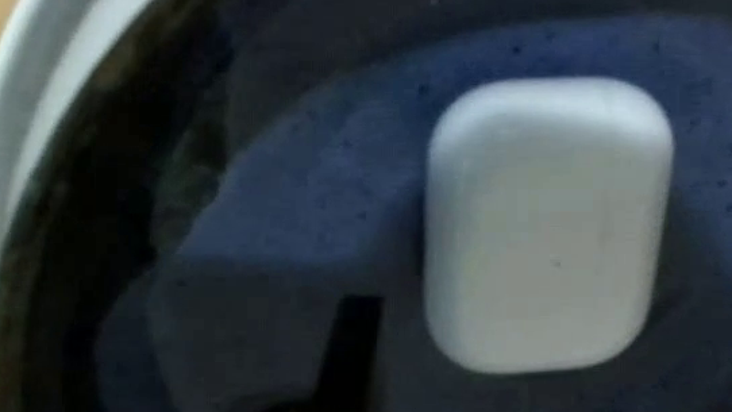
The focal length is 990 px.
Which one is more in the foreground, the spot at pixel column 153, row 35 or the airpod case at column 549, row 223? the spot at pixel column 153, row 35
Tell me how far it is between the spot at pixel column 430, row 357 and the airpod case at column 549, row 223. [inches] 1.7 in
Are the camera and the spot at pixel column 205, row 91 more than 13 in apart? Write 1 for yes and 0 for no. 0
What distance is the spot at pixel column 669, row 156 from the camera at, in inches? 6.9 in
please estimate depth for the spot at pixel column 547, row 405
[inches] 8.4 in
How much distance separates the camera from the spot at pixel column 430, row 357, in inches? 8.1 in
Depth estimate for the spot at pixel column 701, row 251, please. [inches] 7.6 in
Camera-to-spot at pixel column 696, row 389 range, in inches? 8.3 in
